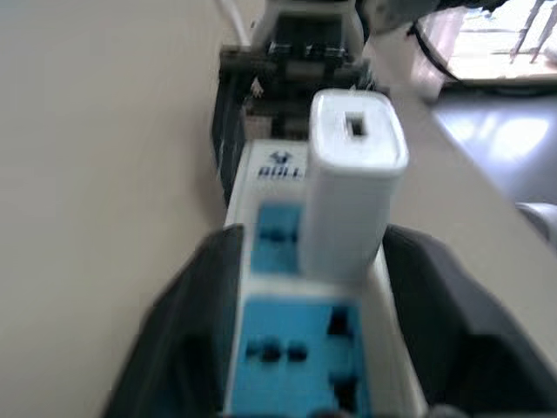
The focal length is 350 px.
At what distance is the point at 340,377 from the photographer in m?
0.087

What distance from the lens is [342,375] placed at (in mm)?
87

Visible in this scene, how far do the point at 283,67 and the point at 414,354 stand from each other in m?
0.145

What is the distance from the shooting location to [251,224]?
0.400 ft

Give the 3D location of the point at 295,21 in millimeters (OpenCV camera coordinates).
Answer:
(9, -99, 178)

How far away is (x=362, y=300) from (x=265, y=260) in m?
0.032

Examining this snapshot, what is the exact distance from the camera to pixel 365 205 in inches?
3.30

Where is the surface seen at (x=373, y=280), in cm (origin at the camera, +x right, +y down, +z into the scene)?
(2.9, 2.2, 10.5)

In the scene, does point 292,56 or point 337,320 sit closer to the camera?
point 337,320

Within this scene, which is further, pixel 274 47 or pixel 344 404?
pixel 274 47

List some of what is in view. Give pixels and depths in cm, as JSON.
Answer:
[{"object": "charger", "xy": [347, 199], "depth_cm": 8.4}]

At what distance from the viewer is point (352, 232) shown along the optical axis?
90 millimetres

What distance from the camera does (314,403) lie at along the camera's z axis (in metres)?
0.083

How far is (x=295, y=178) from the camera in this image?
14.2 cm

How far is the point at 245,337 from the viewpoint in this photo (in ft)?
0.308
